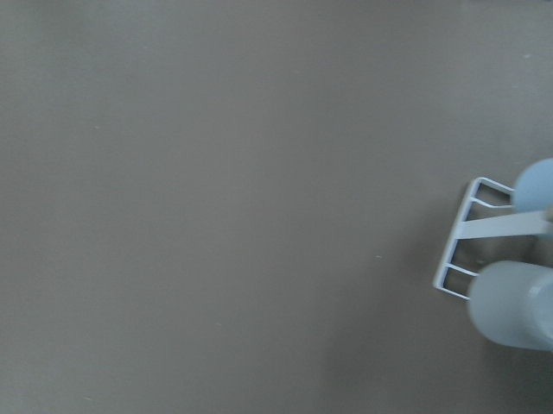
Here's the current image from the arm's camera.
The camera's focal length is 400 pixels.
Q: How much distance lies between the point at (x=6, y=364) and the point at (x=130, y=150), point to point?
(A) 26.0 cm
(B) 54.0 cm
(C) 12.5 cm
A: (A) 26.0 cm
Q: For this image, determine the depth of the point at (x=6, y=364).
(A) 77.2 cm
(B) 12.3 cm
(C) 41.8 cm
(D) 22.6 cm
A: (C) 41.8 cm
Q: Estimate the distance that separates the point at (x=391, y=370) and the point at (x=414, y=310).
(A) 4.1 cm
(B) 6.9 cm
A: (B) 6.9 cm
